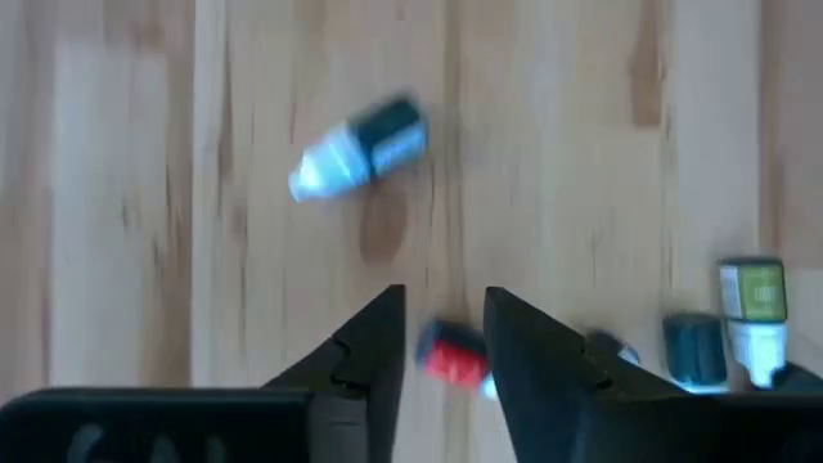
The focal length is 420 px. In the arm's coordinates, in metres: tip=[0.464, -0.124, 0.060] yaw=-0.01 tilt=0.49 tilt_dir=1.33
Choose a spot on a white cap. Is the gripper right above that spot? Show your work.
White cap: at (327, 165)
Going straight down, the gripper lands at: (429, 302)
Offset right in the image ≈ -0.036 m
Offset up in the image ≈ 0.044 m
Image right, in the arm's axes = (cos(yaw), sin(yaw)) = (cos(-0.01), sin(-0.01)) = (1.000, -0.010)
Image up, in the arm's axes = (-sin(yaw), cos(yaw)) = (0.010, 1.000)
Move = offset right × image right + offset up × image up = -0.036 × (1.000, -0.010) + 0.044 × (0.010, 1.000) = (-0.036, 0.044) m
New position = tip + move = (0.464, -0.124) + (-0.036, 0.044) = (0.428, -0.080) m
Length of the move = √((-0.036)² + 0.044²) = 0.057 m
Lined up (within 0.02 m)? 0.057 ≥ 0.02, so no
